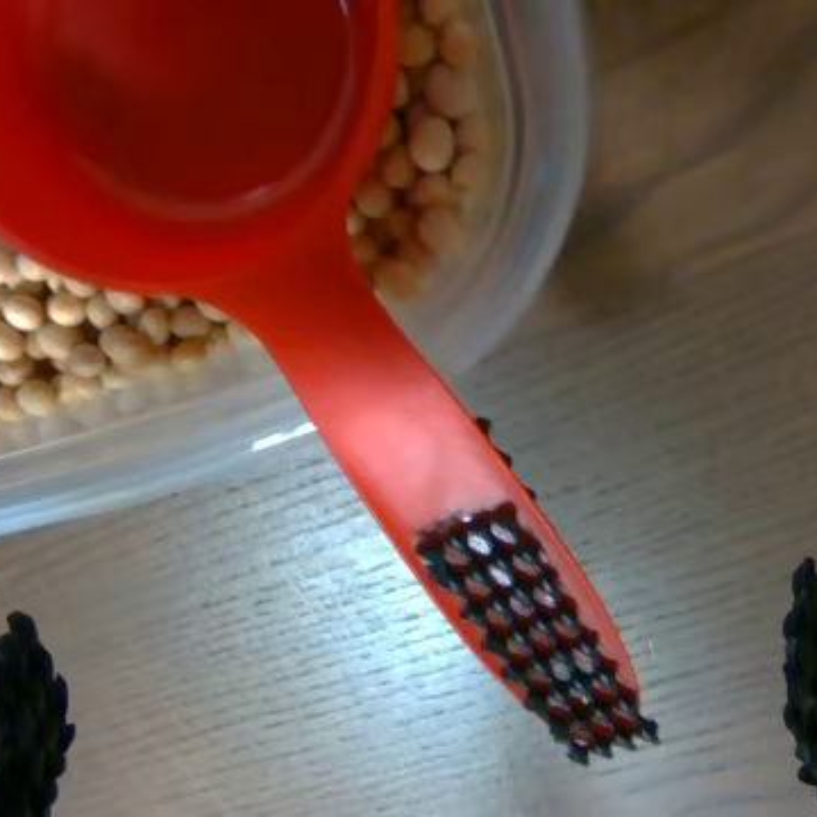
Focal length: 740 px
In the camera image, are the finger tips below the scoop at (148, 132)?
yes
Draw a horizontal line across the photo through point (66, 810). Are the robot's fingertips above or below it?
above
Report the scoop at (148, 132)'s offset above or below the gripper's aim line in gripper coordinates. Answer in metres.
up by 0.063 m
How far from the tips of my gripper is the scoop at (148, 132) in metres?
about 0.083 m
